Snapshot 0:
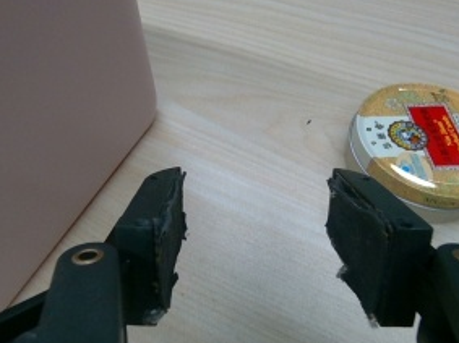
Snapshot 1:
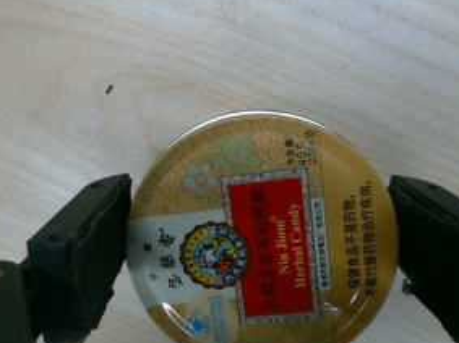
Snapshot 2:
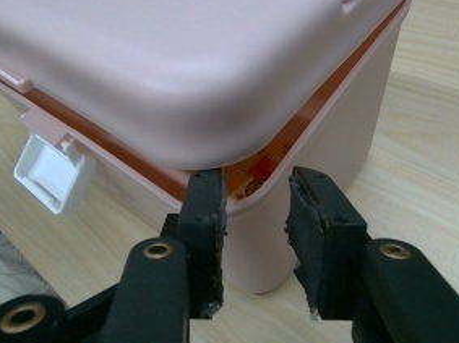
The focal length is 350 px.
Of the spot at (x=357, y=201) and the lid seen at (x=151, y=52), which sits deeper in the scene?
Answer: the spot at (x=357, y=201)
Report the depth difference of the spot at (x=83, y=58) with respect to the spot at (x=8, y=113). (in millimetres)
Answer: -297 mm
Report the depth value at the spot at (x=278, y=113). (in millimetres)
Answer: 94 mm
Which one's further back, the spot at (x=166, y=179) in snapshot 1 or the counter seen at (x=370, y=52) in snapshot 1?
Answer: the counter seen at (x=370, y=52) in snapshot 1
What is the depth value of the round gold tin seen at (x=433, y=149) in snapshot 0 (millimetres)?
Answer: 156 mm
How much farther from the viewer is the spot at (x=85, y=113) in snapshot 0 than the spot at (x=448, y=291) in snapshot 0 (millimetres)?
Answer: 84 mm
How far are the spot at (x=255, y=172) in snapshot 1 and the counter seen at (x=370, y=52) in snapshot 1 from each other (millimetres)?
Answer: 57 mm
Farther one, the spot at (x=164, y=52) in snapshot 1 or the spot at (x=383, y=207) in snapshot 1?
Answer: the spot at (x=164, y=52) in snapshot 1
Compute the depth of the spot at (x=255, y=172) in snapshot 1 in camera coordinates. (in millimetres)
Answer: 72 mm
